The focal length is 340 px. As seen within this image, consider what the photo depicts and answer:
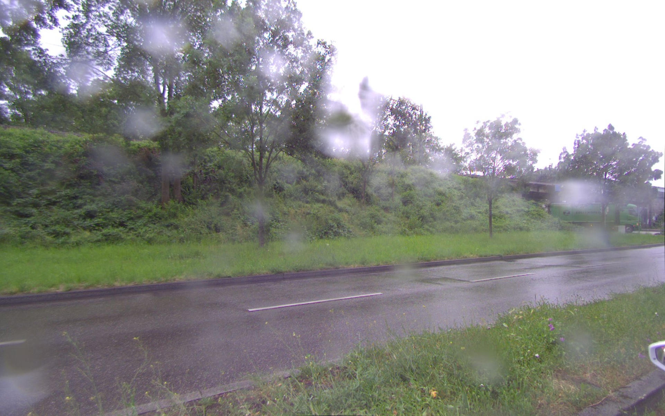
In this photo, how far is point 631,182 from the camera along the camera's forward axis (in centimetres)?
2578

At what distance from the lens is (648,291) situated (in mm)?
5954

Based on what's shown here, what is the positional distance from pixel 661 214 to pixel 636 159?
5949 cm

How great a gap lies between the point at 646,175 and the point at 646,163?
4.97 feet

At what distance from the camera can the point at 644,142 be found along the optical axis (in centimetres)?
2600

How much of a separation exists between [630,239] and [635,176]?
6.50 m

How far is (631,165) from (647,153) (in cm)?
389

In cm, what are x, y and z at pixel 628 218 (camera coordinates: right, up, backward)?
(3783, -95, -4397)

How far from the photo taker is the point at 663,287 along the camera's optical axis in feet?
19.2

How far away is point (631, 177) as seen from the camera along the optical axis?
96.1ft

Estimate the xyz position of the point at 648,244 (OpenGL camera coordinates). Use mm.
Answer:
(21487, -2253, -23388)

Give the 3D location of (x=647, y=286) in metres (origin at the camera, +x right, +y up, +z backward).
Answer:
(5.86, -1.37, -6.40)

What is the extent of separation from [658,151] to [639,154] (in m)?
1.09

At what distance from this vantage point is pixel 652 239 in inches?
954

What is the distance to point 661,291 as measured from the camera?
217 inches

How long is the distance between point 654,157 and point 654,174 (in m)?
1.88

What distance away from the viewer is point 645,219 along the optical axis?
221 feet

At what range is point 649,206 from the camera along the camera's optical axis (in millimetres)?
67862
